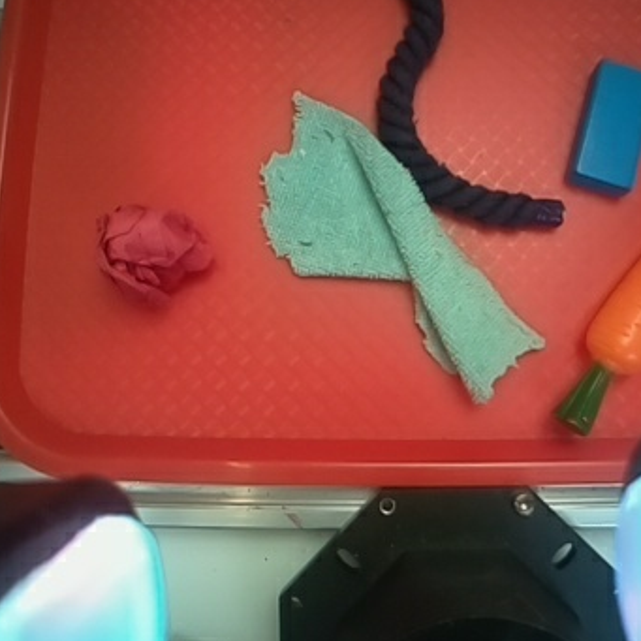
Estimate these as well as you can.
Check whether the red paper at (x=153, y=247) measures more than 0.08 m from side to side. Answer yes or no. No.
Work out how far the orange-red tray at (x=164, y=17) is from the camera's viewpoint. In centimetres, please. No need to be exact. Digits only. 30
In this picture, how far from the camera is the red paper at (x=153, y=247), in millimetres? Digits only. 259
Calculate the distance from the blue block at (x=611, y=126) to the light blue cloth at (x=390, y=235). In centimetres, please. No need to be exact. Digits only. 12
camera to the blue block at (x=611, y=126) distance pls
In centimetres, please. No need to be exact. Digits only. 29
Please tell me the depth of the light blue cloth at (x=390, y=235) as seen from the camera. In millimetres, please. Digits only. 288
